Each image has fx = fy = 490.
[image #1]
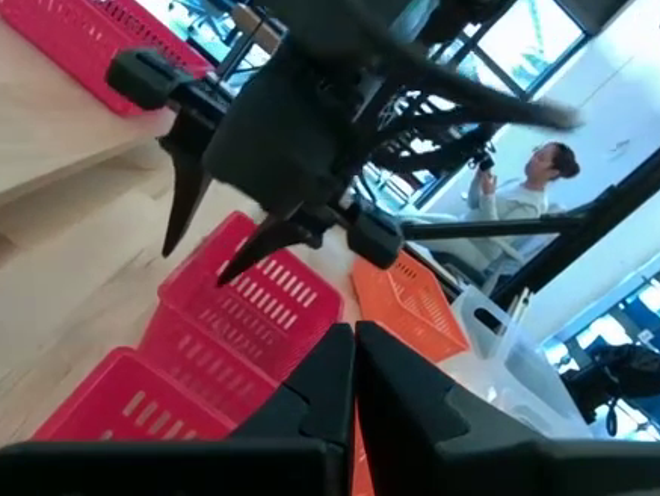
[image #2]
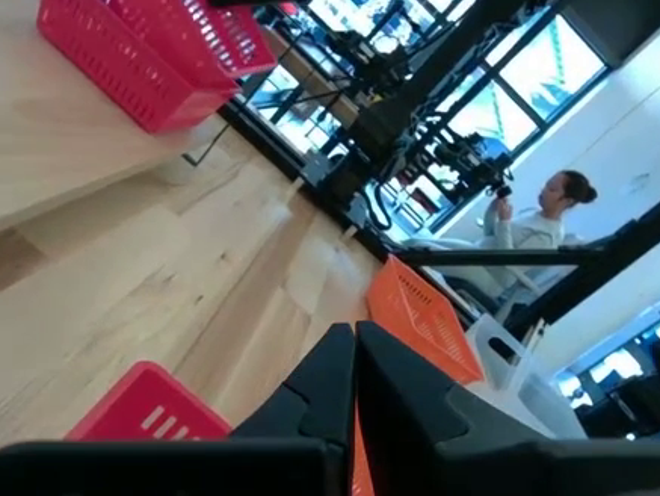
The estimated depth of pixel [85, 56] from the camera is 38.9 centimeters.
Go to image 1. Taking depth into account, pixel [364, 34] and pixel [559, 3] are 411.6 centimeters apart.
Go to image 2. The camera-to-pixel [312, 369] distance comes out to 8.0 centimeters.
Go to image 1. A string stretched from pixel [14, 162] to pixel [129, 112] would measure 14.7 centimeters.
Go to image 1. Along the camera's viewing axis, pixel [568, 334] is 384.7 centimeters out.
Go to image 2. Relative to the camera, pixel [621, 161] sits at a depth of 353.4 centimeters.
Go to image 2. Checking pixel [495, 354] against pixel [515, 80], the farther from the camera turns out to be pixel [515, 80].
